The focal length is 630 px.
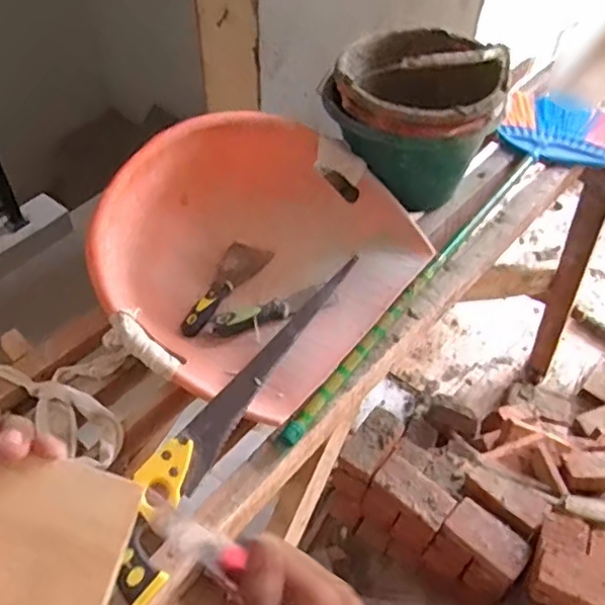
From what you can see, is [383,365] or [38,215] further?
[38,215]

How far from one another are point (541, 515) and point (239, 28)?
1086 millimetres

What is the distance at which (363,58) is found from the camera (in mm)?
959

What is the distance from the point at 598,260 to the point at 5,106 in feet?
6.422

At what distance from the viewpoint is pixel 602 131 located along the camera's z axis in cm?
114.6

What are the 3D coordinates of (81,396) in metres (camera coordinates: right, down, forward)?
(-0.281, 0.119, 0.794)

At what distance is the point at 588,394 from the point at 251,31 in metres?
1.319

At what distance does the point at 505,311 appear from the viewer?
1906 millimetres

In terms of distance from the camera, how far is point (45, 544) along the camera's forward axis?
0.895 ft

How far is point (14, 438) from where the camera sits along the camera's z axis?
274mm

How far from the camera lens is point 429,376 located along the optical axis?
1780 millimetres

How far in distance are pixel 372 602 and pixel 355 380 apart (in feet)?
2.739

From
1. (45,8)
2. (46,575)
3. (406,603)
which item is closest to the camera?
(46,575)

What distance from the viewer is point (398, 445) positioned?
1411mm

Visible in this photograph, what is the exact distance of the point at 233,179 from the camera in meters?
0.970

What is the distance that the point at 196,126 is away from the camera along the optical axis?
908 mm

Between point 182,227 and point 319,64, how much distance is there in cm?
46.6

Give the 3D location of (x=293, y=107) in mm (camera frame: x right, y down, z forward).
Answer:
(-17, -383, 1231)

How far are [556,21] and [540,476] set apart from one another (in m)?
1.890

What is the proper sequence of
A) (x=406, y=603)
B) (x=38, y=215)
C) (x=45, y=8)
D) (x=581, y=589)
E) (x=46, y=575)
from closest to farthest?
1. (x=46, y=575)
2. (x=581, y=589)
3. (x=406, y=603)
4. (x=45, y=8)
5. (x=38, y=215)

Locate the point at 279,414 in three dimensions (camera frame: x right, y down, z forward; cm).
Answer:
(-2.8, 13.6, 76.0)

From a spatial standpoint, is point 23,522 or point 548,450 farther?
point 548,450
